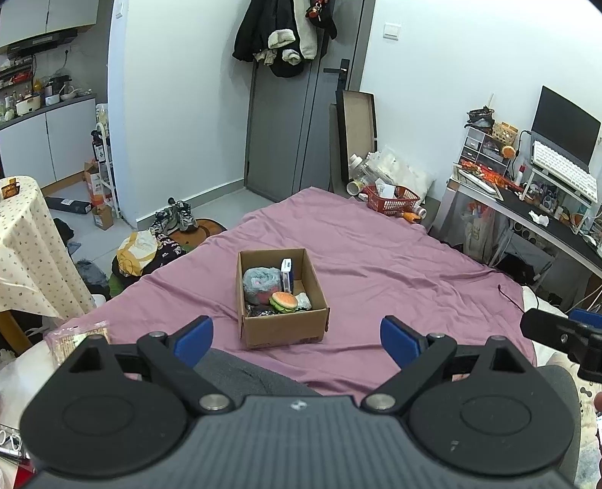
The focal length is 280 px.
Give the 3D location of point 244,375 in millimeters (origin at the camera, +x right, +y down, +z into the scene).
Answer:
(-62, 144, 283)

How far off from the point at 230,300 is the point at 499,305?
746mm

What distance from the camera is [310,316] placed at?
48.1cm

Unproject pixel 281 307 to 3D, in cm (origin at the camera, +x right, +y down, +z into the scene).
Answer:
(-3.7, 12.4, 54.4)

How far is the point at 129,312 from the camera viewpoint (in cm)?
52.1

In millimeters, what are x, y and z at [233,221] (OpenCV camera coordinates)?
(-422, -147, 1727)

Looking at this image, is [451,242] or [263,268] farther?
[451,242]

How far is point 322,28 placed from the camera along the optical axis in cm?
118.3

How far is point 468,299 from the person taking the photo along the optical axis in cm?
68.0

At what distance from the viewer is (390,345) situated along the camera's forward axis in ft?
0.404

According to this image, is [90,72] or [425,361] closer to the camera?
[425,361]

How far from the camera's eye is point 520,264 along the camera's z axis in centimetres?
109.0

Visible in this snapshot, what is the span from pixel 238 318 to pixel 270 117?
1.539 metres

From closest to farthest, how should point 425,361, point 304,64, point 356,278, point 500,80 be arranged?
point 425,361, point 356,278, point 500,80, point 304,64

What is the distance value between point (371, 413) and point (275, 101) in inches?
73.38

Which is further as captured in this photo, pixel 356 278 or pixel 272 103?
pixel 272 103

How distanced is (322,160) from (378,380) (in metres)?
1.395

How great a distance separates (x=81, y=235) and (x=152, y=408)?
1837 millimetres

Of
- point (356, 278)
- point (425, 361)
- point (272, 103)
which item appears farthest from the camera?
point (272, 103)

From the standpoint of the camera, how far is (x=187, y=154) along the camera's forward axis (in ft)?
5.122

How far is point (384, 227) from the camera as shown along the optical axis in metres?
0.939

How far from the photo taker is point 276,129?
1.734m

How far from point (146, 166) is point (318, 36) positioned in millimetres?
1198
